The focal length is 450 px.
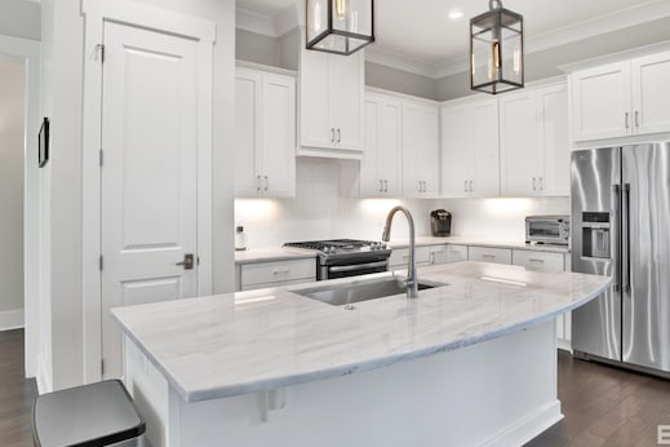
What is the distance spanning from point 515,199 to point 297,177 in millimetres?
2330

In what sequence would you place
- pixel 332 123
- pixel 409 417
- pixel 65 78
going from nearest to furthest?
1. pixel 409 417
2. pixel 65 78
3. pixel 332 123

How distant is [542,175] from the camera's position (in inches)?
170

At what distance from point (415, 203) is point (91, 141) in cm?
365

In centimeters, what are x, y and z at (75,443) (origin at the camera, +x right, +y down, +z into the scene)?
(-79, 67, 140)

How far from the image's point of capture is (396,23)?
166 inches

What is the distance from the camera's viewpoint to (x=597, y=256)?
373cm

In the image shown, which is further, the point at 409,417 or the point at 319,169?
the point at 319,169

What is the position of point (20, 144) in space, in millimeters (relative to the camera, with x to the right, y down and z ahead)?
(-3450, -872, 4908)

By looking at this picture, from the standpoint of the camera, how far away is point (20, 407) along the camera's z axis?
3.01 metres

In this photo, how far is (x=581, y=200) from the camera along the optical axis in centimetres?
380

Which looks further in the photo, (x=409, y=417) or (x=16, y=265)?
(x=16, y=265)

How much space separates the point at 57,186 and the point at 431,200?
4.07m

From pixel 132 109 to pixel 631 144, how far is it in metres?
3.68

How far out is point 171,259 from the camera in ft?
9.58

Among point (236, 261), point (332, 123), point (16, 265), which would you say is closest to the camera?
point (236, 261)

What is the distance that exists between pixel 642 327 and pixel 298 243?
2.83 m

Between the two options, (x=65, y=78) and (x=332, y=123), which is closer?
(x=65, y=78)

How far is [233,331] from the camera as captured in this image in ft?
4.96

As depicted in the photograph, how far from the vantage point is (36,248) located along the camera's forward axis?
345 centimetres

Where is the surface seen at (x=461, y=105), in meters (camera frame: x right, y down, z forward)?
(1.40, -1.31, 4.99)

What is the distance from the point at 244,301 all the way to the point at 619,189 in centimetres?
314

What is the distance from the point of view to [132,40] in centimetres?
273
